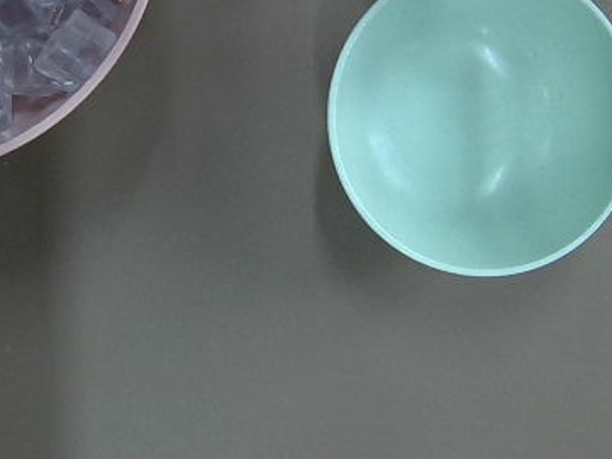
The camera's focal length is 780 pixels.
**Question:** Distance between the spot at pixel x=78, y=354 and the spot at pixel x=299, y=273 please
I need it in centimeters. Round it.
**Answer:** It comes to 11 cm.

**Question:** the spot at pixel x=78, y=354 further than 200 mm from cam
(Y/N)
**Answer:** Y.

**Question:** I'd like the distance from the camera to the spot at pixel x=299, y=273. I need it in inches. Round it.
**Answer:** It's roughly 15 in from the lens.

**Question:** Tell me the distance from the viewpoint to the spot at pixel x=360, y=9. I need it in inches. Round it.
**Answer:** 15 in, roughly.

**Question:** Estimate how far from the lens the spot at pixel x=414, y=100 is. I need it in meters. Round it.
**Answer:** It's roughly 0.38 m from the lens.

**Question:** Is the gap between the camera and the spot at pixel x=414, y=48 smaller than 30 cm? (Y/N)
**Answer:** N.

